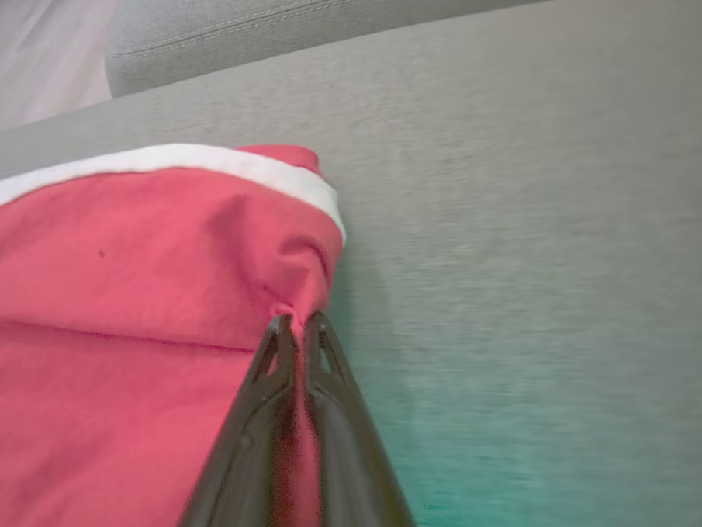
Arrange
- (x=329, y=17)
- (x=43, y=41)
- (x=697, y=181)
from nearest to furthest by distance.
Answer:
(x=697, y=181), (x=329, y=17), (x=43, y=41)

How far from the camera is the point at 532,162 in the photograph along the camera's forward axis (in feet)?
0.539

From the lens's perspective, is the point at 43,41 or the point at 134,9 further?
the point at 43,41

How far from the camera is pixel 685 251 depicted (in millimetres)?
136

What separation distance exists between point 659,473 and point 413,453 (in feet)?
0.206

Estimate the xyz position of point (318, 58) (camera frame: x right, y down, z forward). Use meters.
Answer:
(-0.021, -0.125, 0.242)

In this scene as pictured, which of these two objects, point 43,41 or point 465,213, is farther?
point 43,41

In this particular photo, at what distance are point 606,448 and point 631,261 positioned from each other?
6.2 cm

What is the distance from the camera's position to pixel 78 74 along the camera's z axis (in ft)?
3.769

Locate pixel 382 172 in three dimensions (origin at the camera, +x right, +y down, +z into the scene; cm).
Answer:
(1.3, -3.9, 17.4)

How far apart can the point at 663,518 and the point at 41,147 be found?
14.73 inches

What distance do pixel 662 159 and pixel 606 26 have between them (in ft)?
0.318

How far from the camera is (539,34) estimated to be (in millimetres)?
216

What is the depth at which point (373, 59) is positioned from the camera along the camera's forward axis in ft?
0.756

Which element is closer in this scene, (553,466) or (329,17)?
(553,466)

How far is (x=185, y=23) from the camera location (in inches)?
14.93

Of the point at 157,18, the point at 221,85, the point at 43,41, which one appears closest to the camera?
the point at 221,85

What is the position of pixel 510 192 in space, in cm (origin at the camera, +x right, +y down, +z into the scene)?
(6.0, -2.7, 15.8)

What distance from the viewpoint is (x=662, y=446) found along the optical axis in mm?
108

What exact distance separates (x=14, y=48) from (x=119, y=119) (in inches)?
73.23

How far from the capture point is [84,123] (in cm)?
26.1

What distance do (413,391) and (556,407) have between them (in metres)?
0.040

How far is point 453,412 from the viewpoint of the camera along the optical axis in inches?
4.65
